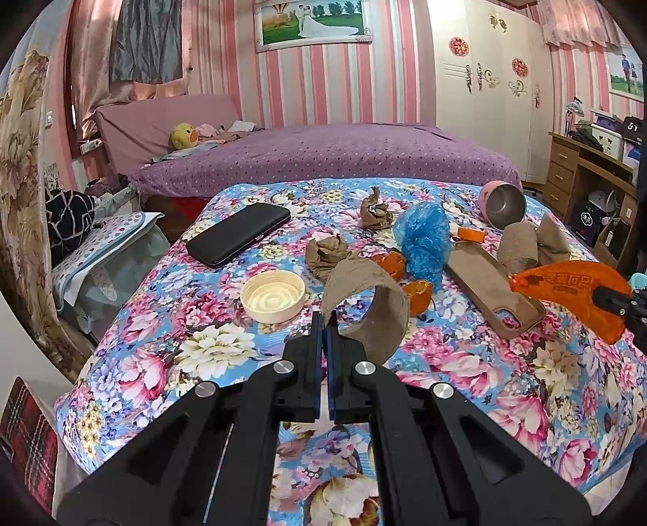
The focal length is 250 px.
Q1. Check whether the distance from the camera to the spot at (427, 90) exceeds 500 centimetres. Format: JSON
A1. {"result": false}

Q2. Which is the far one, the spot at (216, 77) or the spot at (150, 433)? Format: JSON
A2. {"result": "spot at (216, 77)"}

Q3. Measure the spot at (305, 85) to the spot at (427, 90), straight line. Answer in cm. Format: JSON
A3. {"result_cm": 138}

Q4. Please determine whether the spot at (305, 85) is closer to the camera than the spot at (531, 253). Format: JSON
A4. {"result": false}

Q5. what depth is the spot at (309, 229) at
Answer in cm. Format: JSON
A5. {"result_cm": 35}

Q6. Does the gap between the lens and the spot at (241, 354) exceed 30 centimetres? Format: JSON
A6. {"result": false}

